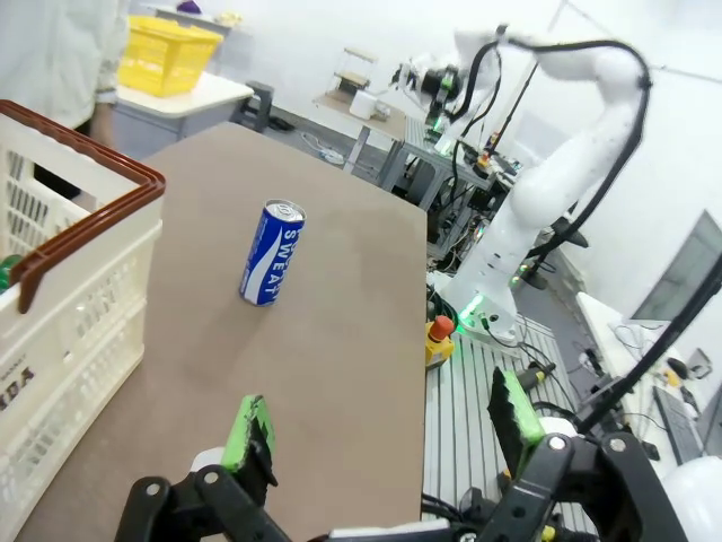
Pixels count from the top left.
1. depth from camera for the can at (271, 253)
I'd say 0.483 metres.
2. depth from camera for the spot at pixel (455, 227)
I'd say 2.705 metres.
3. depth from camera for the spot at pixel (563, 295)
I'd say 3.364 metres.
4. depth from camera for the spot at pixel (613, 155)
I'd say 0.718 metres.
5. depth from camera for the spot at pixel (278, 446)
I'd say 0.376 metres.
